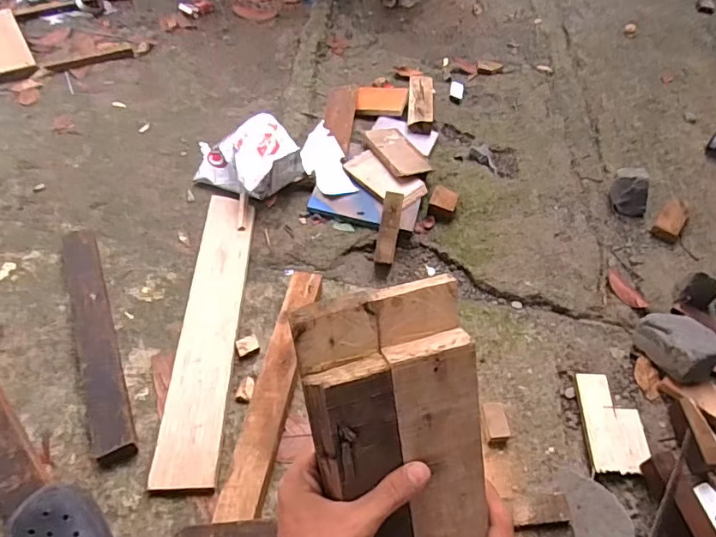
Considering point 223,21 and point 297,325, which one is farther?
point 223,21

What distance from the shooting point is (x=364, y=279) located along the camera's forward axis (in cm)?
113.2

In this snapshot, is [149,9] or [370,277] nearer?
[370,277]

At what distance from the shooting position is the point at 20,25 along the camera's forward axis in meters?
1.626

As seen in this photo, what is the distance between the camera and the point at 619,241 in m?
1.171

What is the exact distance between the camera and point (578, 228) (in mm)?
1199

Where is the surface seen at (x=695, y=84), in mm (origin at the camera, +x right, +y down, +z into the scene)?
(1045, -569, 1550)

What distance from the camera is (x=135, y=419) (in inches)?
34.94

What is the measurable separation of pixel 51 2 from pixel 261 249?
1260 millimetres

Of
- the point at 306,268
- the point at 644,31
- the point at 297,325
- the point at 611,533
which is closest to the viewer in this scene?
the point at 297,325

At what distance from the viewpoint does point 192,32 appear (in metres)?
1.692

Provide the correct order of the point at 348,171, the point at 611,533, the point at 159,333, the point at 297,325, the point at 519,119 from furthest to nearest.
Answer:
the point at 519,119 → the point at 348,171 → the point at 159,333 → the point at 611,533 → the point at 297,325

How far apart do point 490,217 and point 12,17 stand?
1.567 metres

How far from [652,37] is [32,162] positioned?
189.8 cm

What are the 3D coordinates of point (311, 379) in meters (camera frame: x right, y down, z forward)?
(-0.030, 0.073, 0.345)

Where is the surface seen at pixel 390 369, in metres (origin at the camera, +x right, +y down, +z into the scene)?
(0.022, 0.067, 0.343)

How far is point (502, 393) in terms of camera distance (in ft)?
3.075

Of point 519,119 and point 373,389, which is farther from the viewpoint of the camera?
point 519,119

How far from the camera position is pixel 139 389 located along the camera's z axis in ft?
3.032

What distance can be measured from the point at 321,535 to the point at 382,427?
3.18 inches

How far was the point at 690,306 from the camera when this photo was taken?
1035 mm

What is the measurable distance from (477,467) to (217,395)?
0.614m

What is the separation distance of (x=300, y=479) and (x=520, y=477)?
0.595 meters
